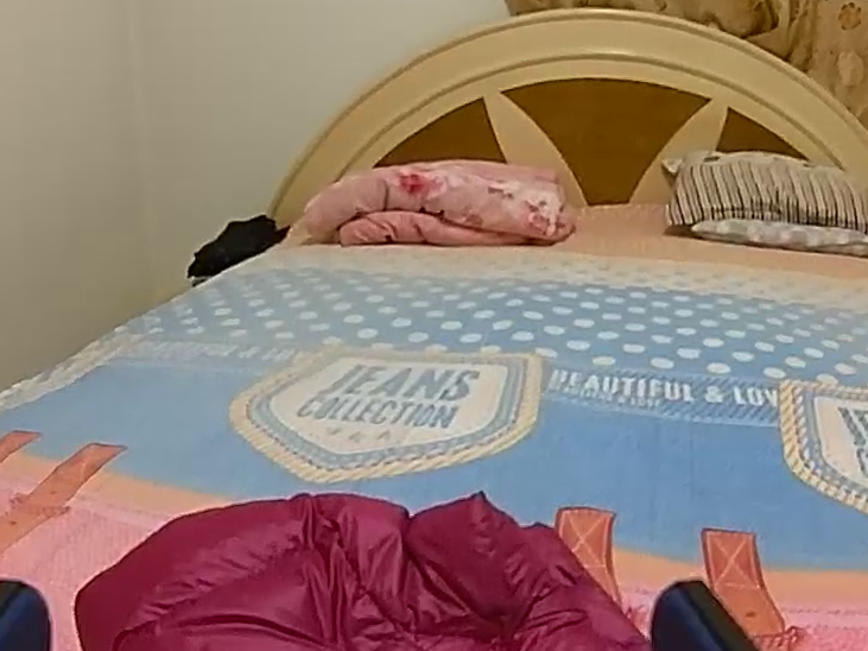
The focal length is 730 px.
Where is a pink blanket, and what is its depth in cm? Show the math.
Location: (413, 202)
Endpoints: (309, 203), (566, 203)
Span in the image = 566 - 309 = 257 px
Real span: about 56.0 cm
Distance = focal length * real span / span in the image = 730 * 56.0 / 257 = 159.1 cm
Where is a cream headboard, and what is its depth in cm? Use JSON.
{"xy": [591, 95], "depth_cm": 176.6}
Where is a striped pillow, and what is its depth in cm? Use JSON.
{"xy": [717, 187], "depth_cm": 149.8}
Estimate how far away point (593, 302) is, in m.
1.08
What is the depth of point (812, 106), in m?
1.55
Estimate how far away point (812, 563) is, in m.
0.45
